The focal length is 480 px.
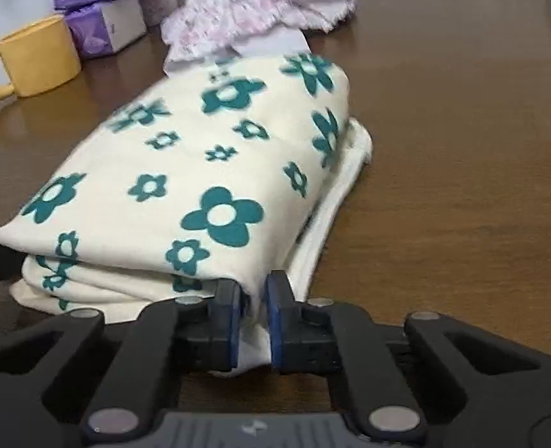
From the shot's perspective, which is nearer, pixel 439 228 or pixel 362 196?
pixel 439 228

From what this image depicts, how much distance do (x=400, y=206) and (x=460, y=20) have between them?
335 mm

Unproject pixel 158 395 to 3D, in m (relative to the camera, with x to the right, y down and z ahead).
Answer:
(-0.017, 0.026, 0.067)

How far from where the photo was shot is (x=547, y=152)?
0.237 m

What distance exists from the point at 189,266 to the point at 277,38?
14.80 inches

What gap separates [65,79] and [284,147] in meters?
0.460

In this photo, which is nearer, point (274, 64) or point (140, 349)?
point (140, 349)

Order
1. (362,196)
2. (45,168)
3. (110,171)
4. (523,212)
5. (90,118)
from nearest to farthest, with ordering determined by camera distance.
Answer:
1. (110,171)
2. (523,212)
3. (362,196)
4. (45,168)
5. (90,118)

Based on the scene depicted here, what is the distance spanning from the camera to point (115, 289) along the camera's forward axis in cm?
15.0

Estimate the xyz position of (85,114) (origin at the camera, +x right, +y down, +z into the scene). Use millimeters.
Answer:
(-180, -101, 422)

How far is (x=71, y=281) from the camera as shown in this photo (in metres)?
0.156

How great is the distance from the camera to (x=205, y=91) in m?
0.205

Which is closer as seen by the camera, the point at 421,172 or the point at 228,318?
the point at 228,318

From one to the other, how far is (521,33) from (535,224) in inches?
11.56

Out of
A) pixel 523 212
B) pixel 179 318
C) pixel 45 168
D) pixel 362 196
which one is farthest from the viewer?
pixel 45 168

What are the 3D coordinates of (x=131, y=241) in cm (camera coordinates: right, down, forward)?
(-4.4, 0.6, 14.4)

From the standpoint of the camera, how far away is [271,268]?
0.151 m

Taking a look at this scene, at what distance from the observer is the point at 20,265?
18.5 centimetres

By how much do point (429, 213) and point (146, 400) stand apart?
18.2 cm

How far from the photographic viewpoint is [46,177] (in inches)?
12.97

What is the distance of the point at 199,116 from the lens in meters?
0.191

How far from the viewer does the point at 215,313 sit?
0.104m

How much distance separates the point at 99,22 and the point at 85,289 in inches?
20.41
